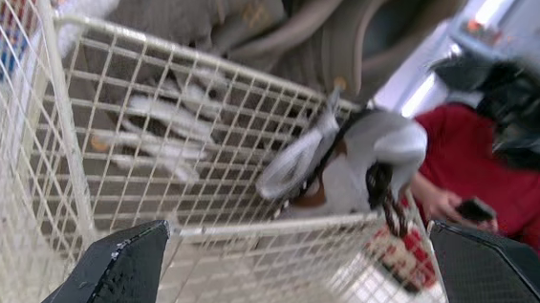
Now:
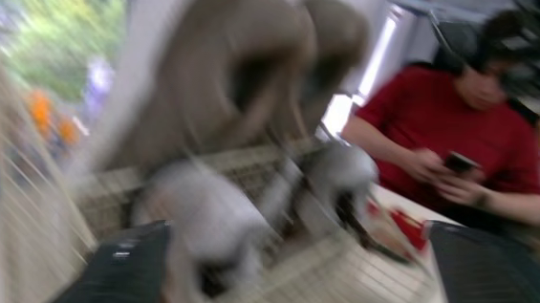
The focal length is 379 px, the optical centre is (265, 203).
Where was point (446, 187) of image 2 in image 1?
hidden
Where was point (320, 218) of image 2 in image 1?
[347, 185]
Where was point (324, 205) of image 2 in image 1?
[355, 172]
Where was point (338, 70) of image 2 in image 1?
[420, 16]
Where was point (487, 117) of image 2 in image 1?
[520, 175]
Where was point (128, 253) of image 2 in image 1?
on the gripper
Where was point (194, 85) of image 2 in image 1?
out of view
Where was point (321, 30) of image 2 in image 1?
out of view
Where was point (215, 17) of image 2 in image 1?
out of view
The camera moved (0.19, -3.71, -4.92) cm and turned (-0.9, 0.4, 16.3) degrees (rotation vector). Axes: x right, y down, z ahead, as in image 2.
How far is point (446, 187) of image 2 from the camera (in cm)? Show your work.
In image 1: hidden, so can't triangulate
Depth ~ 102.1 cm
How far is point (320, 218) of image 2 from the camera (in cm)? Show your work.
In image 1: (347, 185)
Lens distortion: small
With the camera's turn undone = (347, 185) rotated by (0.9, -0.4, -16.3) degrees = (335, 157)
Parallax in y = 157 - 218 = -61 px
Pixels from centre = 157 - 203 = -46 px
Depth = (focal length * move down - pixels from centre * move ahead) / parallax = (379 * (-3.71) - (-46) * (-4.92)) / (-61) = (-1406.09 - 226.32) / (-61) = -1632.41 / (-61) = 26.8 cm
